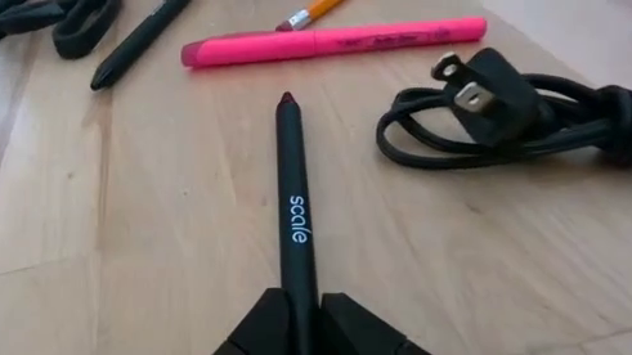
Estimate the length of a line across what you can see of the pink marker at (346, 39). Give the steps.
Real size ≈ 12.9 cm
Edges: (181, 53), (485, 28)
Size in pixels = √((485 - 181)² + (53 - 28)²) = 305 px
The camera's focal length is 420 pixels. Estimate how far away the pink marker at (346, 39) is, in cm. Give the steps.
Distance from the camera = focal length · real size / size in pixels = 420 · 12.9 / 305 = 17.8 cm
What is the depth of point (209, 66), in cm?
18.3
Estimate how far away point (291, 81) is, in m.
0.17
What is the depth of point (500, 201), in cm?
12.2
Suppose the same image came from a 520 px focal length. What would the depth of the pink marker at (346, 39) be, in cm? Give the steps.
Distance from the camera = focal length · real size / size in pixels = 520 · 12.9 / 305 = 22.0 cm
